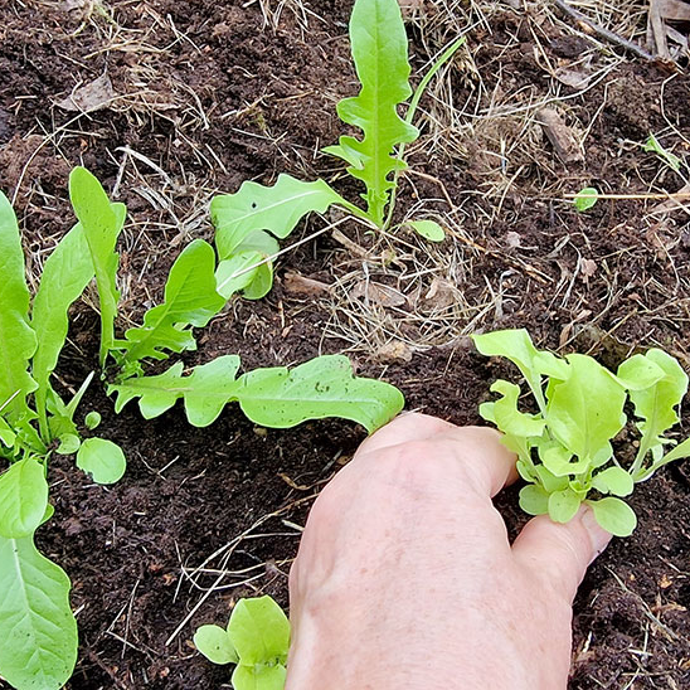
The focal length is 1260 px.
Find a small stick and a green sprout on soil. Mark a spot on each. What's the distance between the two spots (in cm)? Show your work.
Small stick: at (602, 30), depth: about 49.6 cm
Green sprout on soil: at (363, 155), depth: about 43.1 cm
Gap across the image: about 11.5 cm
Depth gap = 49.6 - 43.1 = 6.5 cm
Straight-line distance = sqrt(gap across the image^2 + depth gap^2) = sqrt(11.5^2 + 6.5^2) = 13.2 cm
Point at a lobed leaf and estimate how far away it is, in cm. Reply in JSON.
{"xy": [267, 393], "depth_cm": 39.5}
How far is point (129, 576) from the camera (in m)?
0.387
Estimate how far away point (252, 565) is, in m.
0.391
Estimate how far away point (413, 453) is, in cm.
34.5
